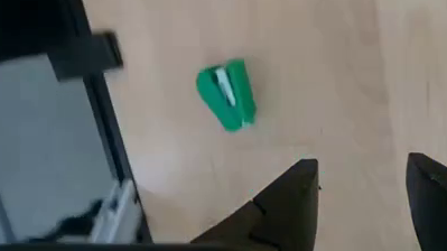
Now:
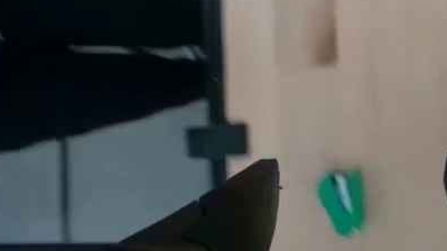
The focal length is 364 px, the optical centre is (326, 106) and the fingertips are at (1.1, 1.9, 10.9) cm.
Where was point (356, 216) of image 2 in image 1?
[242, 110]
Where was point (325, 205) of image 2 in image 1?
[208, 102]
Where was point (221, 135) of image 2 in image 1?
[87, 49]
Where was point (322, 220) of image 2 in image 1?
[208, 118]
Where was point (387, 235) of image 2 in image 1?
[278, 124]
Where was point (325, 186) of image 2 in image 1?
[205, 83]
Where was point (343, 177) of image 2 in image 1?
[224, 71]
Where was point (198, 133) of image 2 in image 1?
[61, 52]
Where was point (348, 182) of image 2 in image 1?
[229, 74]
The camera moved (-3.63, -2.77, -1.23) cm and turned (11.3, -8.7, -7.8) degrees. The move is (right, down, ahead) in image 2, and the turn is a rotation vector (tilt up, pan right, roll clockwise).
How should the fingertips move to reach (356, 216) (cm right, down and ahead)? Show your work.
Same point in image 1: (242, 110)
Lens distortion: small
With the camera's turn undone = (242, 110) rotated by (-11.3, 8.7, 7.8) degrees = (293, 174)
Disparity in x = 293 - 356 = -63 px
Pixels from centre = 293 - 326 = -33 px
Depth = (focal length · move right - pixels from centre · move ahead) / disparity = (364 · (-3.63) - (-33) · (-1.23)) / (-63) = (-1321.32 - 40.59) / (-63) = -1361.91 / (-63) = 21.6 cm
Right of the camera = (x - centre x) · depth / focal length = (356 - 326) · 21.6 / 364 = 1.8 cm
Down from the camera = (y - centre y) · depth / focal length = (216 - 106) · 21.6 / 364 = 6.5 cm
Offset = (right, down, depth) - fingertips = (1.8, 6.5, 21.6) - (1.1, 1.9, 10.9) = (0.7, 4.6, 10.7) cm
If I closed now, would that point be between the fingertips? no
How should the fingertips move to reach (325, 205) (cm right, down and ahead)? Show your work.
Same point in image 1: (208, 102)
Lens distortion: small
With the camera's turn undone = (208, 102) rotated by (-11.3, 8.7, 7.8) degrees = (262, 161)
Disparity in x = 262 - 325 = -63 px
Pixels from centre = 262 - 326 = -64 px
Depth = (focal length · move right - pixels from centre · move ahead) / disparity = (364 · (-3.63) - (-64) · (-1.23)) / (-63) = (-1321.32 - 78.72) / (-63) = -1400.04 / (-63) = 22.2 cm
Right of the camera = (x - centre x) · depth / focal length = (325 - 326) · 22.2 / 364 = -0.1 cm
Down from the camera = (y - centre y) · depth / focal length = (205 - 106) · 22.2 / 364 = 6.0 cm
Offset = (right, down, depth) - fingertips = (-0.1, 6.0, 22.2) - (1.1, 1.9, 10.9) = (-1.2, 4.1, 11.3) cm
If I closed now, would that point be between the fingertips? no
